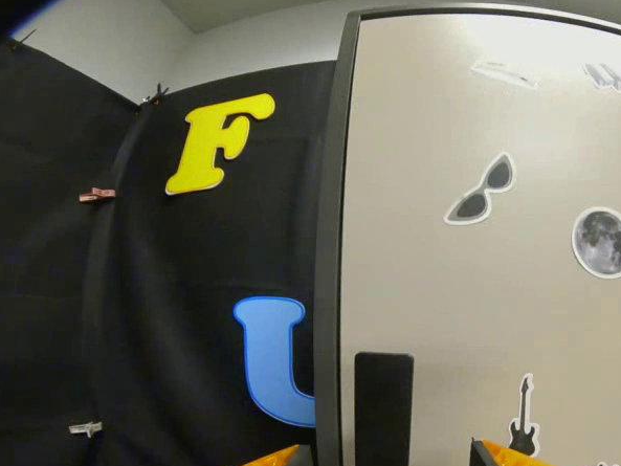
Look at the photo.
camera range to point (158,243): 80.0 centimeters.
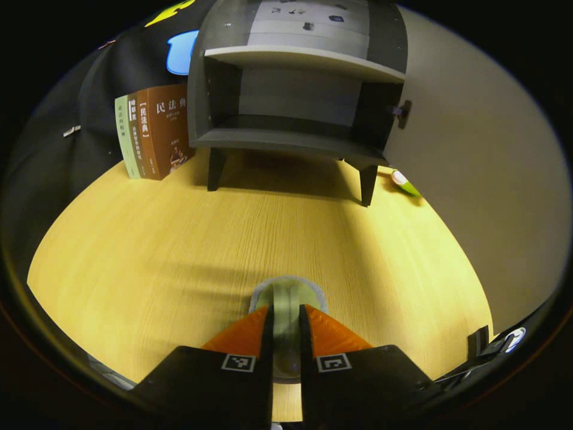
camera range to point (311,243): 29.0 centimeters.
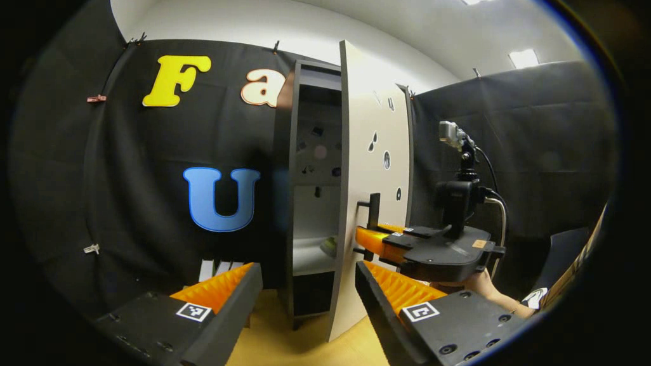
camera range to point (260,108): 81.9 centimeters.
